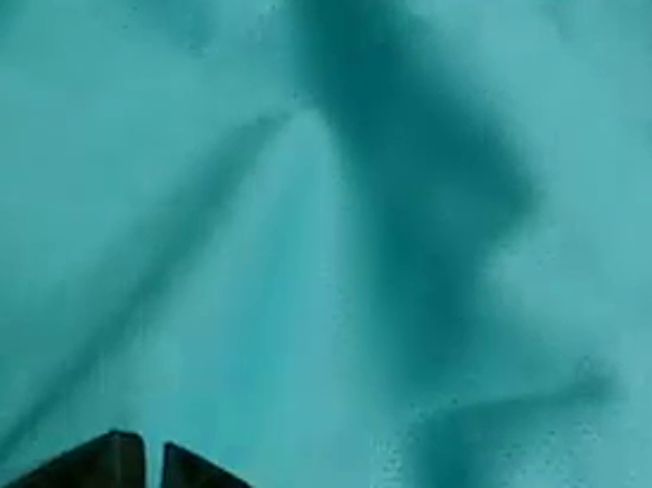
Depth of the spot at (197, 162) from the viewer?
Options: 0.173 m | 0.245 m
0.173 m

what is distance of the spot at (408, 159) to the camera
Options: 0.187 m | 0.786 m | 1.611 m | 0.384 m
0.187 m

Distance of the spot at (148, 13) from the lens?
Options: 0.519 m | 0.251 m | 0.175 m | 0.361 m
0.175 m

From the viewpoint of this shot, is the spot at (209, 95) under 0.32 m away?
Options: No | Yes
Yes

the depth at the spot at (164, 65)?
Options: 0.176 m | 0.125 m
0.176 m

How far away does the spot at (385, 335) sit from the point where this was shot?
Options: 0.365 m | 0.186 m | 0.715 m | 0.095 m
0.186 m

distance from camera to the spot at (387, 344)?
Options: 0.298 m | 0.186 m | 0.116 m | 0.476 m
0.186 m

